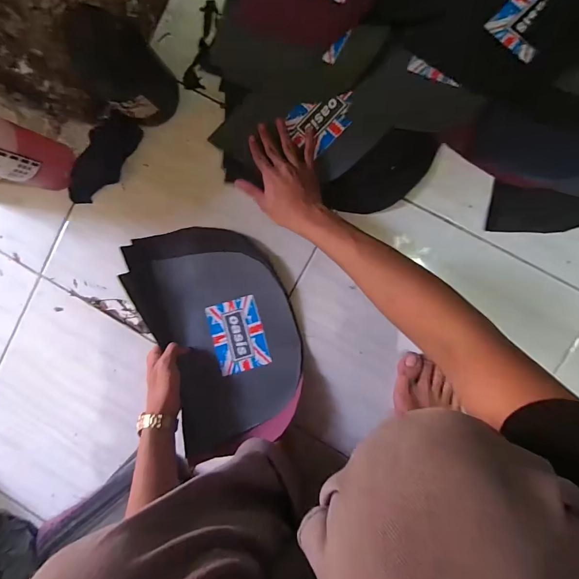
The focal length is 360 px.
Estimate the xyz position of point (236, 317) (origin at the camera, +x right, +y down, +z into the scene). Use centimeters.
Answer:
(-8.8, 4.3, 57.6)

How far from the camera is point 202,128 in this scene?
0.553 meters

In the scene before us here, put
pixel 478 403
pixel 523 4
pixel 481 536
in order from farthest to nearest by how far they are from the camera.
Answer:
pixel 523 4 > pixel 478 403 > pixel 481 536

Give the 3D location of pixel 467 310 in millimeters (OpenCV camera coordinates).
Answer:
(177, 19, 373)

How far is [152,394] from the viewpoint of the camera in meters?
0.511

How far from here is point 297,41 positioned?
530 mm

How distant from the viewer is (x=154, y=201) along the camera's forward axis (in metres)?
0.572

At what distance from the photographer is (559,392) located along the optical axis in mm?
285

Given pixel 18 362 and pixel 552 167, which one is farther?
pixel 18 362

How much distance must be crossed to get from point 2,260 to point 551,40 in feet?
3.116

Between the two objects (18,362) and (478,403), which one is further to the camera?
(18,362)

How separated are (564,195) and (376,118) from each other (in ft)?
0.986

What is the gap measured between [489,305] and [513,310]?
31mm

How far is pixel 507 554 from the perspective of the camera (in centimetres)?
14.9

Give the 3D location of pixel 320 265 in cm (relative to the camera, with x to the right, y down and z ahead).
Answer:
(4.8, -4.1, 58.0)

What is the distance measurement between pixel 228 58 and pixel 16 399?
70.2cm

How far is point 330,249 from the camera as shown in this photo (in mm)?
463

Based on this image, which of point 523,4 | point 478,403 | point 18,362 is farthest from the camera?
point 18,362

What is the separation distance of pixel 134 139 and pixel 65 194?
0.155 meters

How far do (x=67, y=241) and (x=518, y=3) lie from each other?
0.787 m

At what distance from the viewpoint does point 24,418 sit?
64.0 centimetres

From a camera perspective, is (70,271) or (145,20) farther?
(70,271)

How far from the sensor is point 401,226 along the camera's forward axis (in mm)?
554
